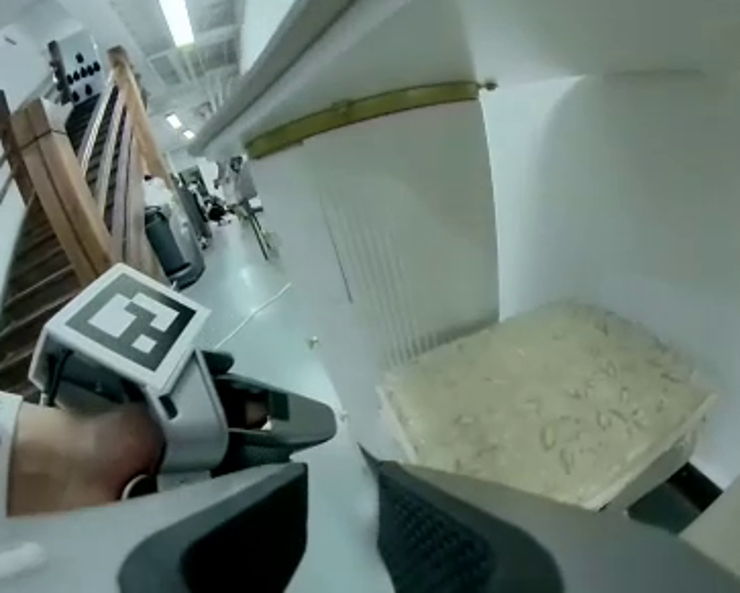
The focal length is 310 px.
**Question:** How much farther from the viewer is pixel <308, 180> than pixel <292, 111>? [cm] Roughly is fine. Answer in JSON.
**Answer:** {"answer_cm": 9}

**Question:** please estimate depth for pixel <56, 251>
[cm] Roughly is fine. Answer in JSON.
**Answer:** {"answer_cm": 170}

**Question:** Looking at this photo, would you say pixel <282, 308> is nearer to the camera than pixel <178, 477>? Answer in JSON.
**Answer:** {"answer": false}

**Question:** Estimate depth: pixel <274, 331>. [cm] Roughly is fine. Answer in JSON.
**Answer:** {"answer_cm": 144}

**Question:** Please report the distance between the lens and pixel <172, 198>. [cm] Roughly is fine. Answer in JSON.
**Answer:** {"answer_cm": 251}

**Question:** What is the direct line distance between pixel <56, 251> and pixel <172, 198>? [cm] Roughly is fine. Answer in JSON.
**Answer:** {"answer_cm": 114}

